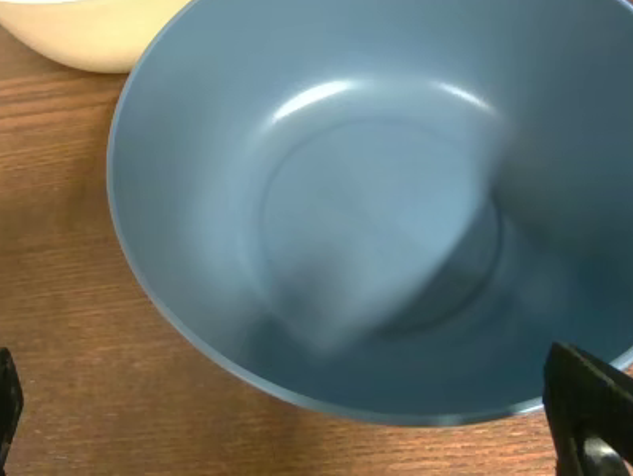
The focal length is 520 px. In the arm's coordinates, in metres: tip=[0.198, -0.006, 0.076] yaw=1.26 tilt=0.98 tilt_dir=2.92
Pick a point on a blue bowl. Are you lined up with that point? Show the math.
Blue bowl: at (415, 175)
Where the gripper would land if it went straight down: (282, 401)
Error right in the image ≈ 0.050 m
Error up in the image ≈ 0.096 m
Image right, in the arm's axes = (cos(yaw), sin(yaw)) = (cos(1.26), sin(1.26)) = (0.306, 0.952)
Image up, in the arm's axes = (-sin(yaw), cos(yaw)) = (-0.952, 0.306)
Move = error right × image right + error up × image up = 0.050 × (0.306, 0.952) + 0.096 × (-0.952, 0.306) = (-0.076, 0.077) m
Target = tip + move = (0.198, -0.006) + (-0.076, 0.077) = (0.122, 0.071) m
Distance to move = √((-0.076)² + 0.077²) = 0.108 m
Lined up (within 0.02 m)? 0.108 ≥ 0.02, so no
